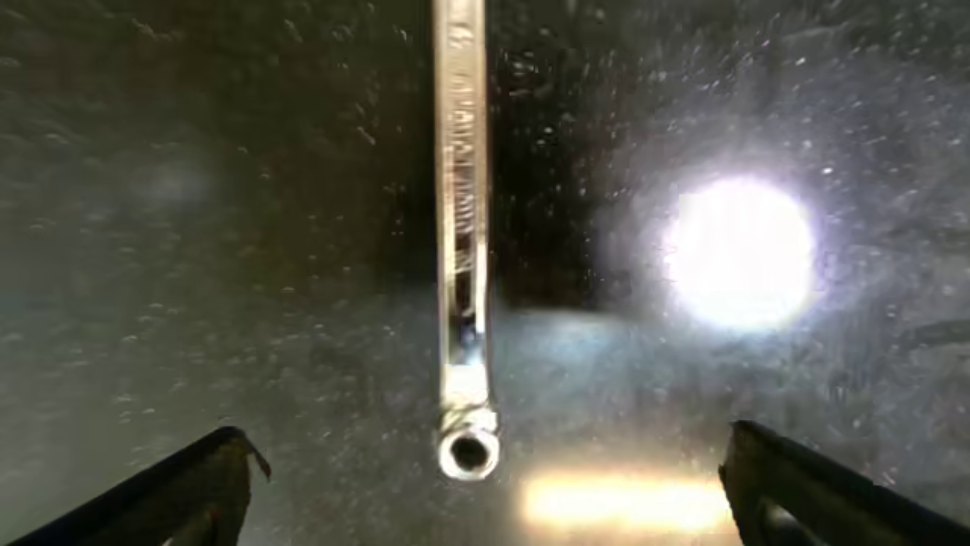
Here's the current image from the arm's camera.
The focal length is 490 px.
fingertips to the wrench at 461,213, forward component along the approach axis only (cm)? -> Looks like 4.9 cm.
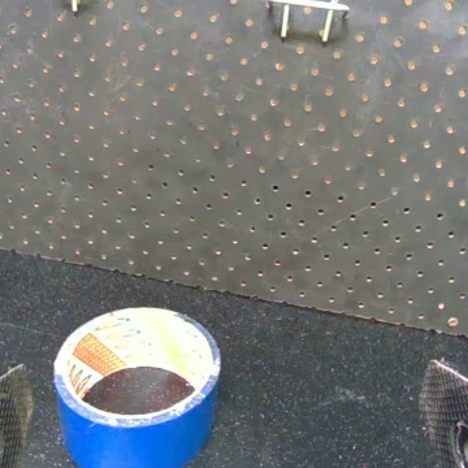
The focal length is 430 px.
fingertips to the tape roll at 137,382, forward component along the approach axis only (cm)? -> Looks like 12.8 cm.
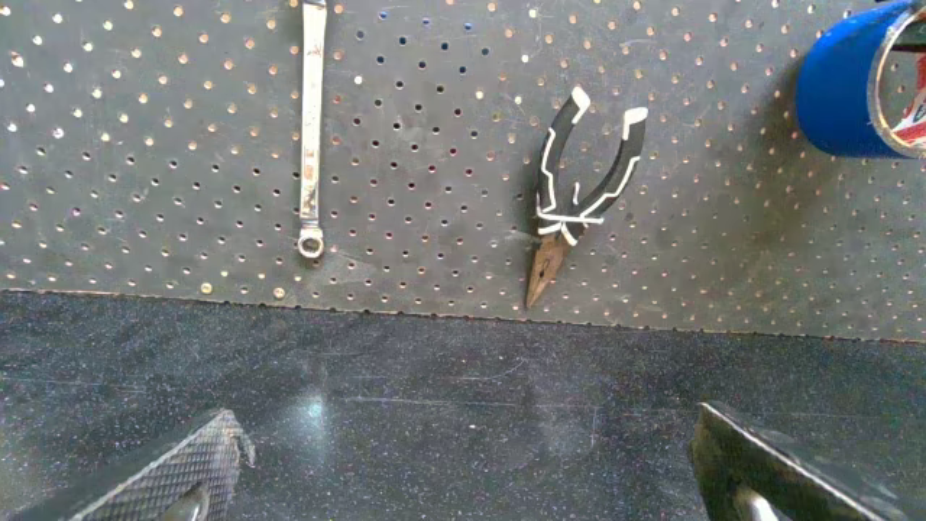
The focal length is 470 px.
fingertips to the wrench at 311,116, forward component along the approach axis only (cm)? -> Looks like 22.8 cm.
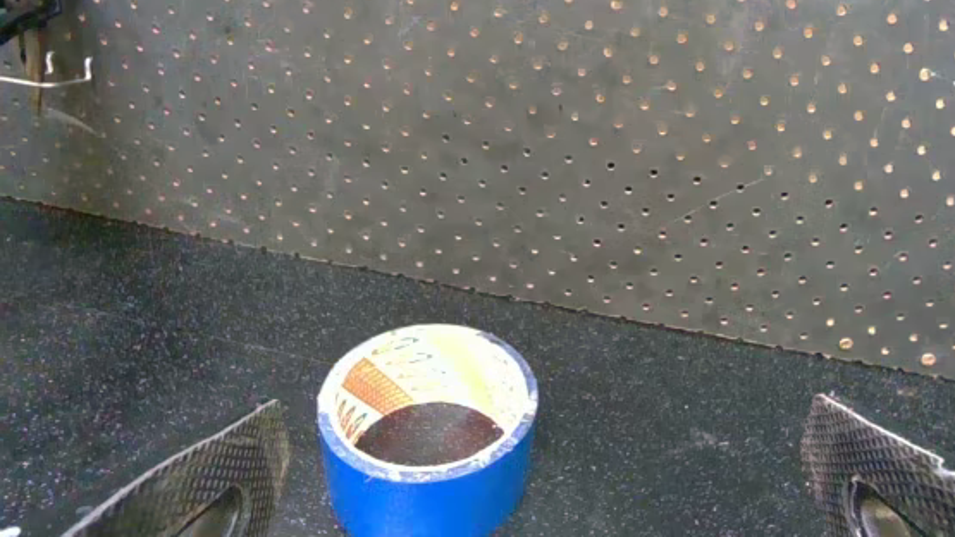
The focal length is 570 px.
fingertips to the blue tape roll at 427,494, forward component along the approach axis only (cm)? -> Looks like 5.9 cm.
